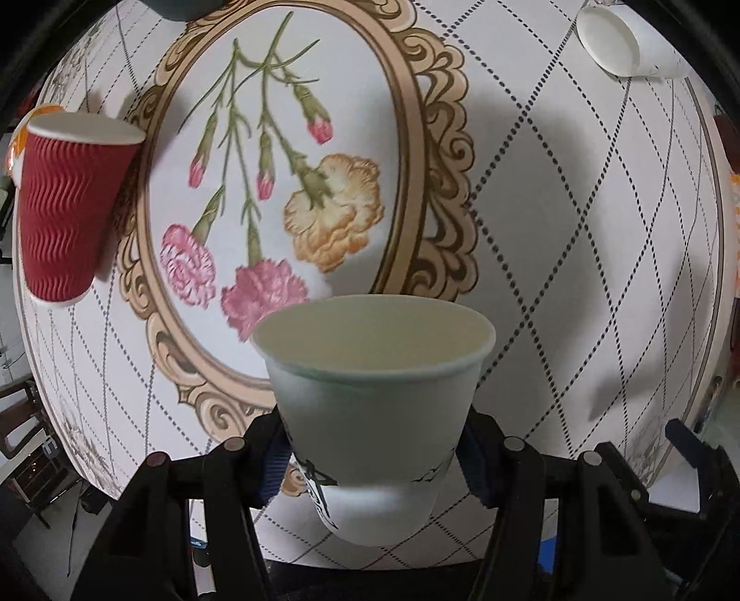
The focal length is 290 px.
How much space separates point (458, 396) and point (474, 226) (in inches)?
3.39

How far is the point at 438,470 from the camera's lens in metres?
0.081

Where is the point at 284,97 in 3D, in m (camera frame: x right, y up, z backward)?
(-0.044, 0.109, -0.108)

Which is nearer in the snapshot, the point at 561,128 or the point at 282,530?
the point at 561,128

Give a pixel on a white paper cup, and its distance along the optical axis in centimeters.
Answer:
(370, 407), 6.1 centimeters

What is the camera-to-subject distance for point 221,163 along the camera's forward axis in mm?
117

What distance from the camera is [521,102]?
0.339 feet

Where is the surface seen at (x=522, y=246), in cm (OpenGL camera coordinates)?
(7.4, 3.3, -12.4)

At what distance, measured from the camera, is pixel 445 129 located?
112mm

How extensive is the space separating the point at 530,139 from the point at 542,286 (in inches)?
3.07

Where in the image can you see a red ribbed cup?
(64, 208)

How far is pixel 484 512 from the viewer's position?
172mm

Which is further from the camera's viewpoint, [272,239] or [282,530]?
[282,530]

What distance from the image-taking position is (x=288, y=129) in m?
0.113

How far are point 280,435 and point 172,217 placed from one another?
132 mm

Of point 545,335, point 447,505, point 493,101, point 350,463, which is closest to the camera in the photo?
point 350,463

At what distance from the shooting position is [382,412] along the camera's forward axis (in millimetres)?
62

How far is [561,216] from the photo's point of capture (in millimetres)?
118

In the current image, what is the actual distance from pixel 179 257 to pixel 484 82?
7.49 inches
